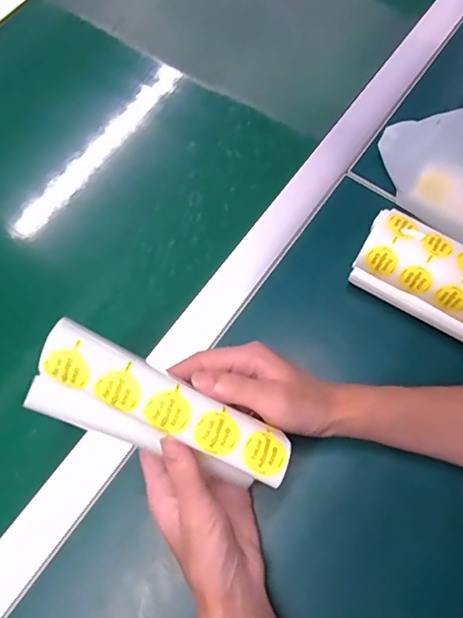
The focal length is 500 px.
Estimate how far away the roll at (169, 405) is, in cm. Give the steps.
Edge pixels: (38, 360), (291, 451)
True size ≈ 16.7 cm
Size in pixels = √((291 − 38)² + (451 − 360)²) = 269 px
Distance from the camera = focal length × true size / size in pixels = 500 × 16.7 / 269 = 31.0 cm
